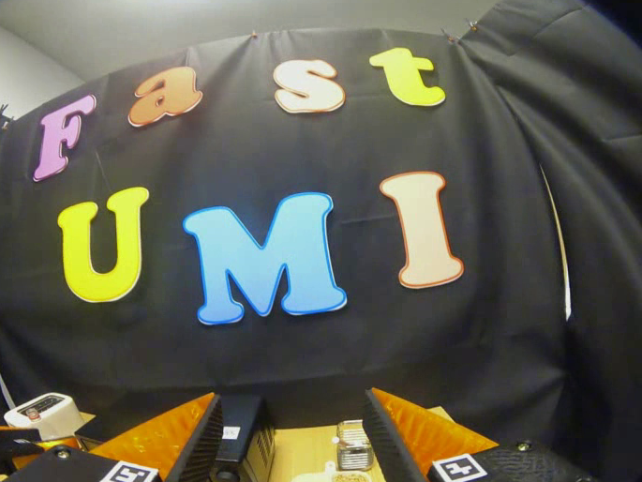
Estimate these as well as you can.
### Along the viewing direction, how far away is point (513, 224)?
68.0 cm

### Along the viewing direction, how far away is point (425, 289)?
66.6 cm

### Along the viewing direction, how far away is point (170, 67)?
69.2 cm

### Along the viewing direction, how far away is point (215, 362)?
62.6 cm

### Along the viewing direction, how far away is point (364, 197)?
67.4 cm

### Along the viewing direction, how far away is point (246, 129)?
67.3 cm

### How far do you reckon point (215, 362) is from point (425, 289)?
53.7 cm

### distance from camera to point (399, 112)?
69.8 cm

